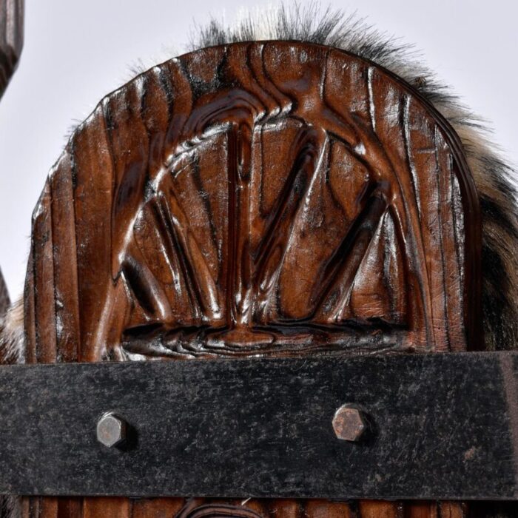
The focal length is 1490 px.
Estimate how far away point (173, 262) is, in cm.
76.7
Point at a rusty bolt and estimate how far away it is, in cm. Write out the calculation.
Pixel: (349, 423)
Edges: (343, 405), (354, 442)
Apparent size = √((354 − 343)² + (442 − 405)²) = 39 px
Physical size ≈ 1.8 cm
Depth = focal length × physical size / apparent size = 1490 × 1.8 / 39 = 68.8 cm
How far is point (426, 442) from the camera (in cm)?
68.9
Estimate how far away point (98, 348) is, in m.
0.77
